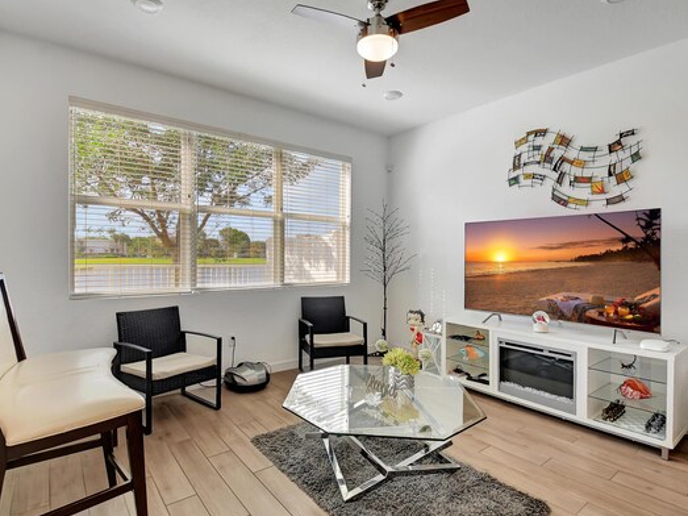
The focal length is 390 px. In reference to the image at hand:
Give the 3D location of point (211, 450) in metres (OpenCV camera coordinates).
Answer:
(-0.83, 1.21, 2.41)

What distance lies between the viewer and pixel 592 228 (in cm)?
307

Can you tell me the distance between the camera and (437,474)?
218cm

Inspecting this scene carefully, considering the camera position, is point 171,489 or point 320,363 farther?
point 320,363

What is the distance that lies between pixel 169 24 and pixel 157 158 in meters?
1.11

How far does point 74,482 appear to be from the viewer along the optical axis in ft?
6.82

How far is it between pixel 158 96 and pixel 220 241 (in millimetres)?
1337

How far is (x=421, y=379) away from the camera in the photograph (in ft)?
8.77

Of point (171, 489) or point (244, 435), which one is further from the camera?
point (244, 435)

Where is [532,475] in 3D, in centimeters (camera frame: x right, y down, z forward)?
(106, 123, 222)

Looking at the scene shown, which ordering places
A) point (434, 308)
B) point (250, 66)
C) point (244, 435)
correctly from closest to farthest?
point (244, 435)
point (250, 66)
point (434, 308)

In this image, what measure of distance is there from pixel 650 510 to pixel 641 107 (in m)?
2.64

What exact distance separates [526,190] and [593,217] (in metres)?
0.65

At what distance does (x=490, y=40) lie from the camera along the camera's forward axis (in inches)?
107

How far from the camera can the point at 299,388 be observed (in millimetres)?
2492

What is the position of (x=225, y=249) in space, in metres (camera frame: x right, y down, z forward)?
(-1.14, -0.08, 3.68)

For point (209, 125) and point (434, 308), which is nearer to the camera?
point (209, 125)

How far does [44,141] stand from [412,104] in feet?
10.5

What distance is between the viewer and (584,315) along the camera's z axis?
3.11m

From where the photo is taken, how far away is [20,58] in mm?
2666

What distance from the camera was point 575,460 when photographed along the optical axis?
242cm

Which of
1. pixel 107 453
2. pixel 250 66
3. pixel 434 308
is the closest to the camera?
pixel 107 453

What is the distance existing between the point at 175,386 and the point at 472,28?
321cm
